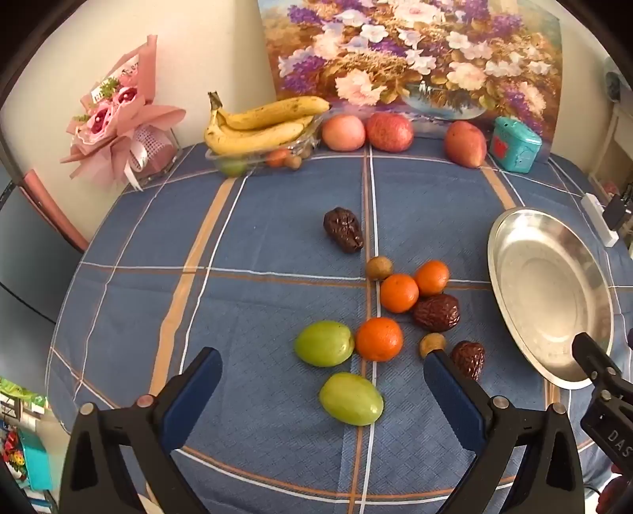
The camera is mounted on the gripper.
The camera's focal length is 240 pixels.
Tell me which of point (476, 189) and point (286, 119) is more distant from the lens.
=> Point (286, 119)
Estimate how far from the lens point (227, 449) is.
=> 17.2 centimetres
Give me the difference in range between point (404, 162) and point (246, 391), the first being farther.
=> 12.9 centimetres
